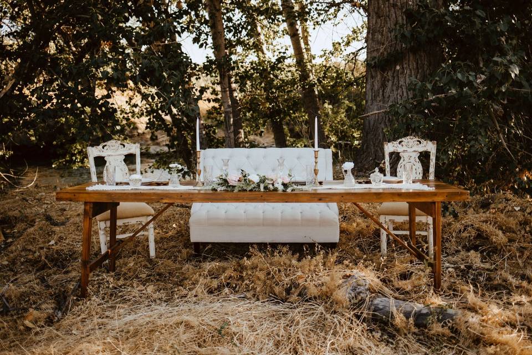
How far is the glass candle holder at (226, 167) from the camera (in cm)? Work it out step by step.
Edge pixels: (225, 158), (225, 176)
Real size ≈ 12.2 cm
Size in the image = 176 - 158 = 18 px
Focal length ≈ 400 px
Depth = focal length * real size / size in the image = 400 * 12.2 / 18 = 271.1 cm
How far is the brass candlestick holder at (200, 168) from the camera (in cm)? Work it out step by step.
Edge pixels: (199, 150), (199, 183)
Real size ≈ 22.4 cm
Size in the image = 183 - 150 = 33 px
Depth = focal length * real size / size in the image = 400 * 22.4 / 33 = 271.5 cm
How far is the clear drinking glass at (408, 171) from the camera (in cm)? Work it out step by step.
Edge pixels: (408, 162), (408, 183)
Real size ≈ 14.7 cm
Size in the image = 183 - 162 = 21 px
Depth = focal length * real size / size in the image = 400 * 14.7 / 21 = 280.0 cm
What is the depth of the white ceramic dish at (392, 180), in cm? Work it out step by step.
Edge pixels: (382, 179), (402, 180)
Real size ≈ 14.4 cm
Size in the image = sqrt((402 - 382)^2 + (180 - 179)^2) = 20 px
Depth = focal length * real size / size in the image = 400 * 14.4 / 20 = 288.0 cm
